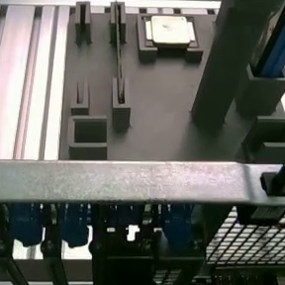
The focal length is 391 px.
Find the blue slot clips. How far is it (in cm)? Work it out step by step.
Pixel: (14, 225)
Opposite edges: (10, 225), (42, 225)
Apparent span = 42 - 10 = 32 px
Real span ≈ 1.2 cm
Distance = focal length · real span / apparent span = 391 · 1.2 / 32 = 14.7 cm
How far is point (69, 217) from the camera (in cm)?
15.5
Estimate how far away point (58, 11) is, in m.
0.45
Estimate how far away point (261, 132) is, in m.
0.32
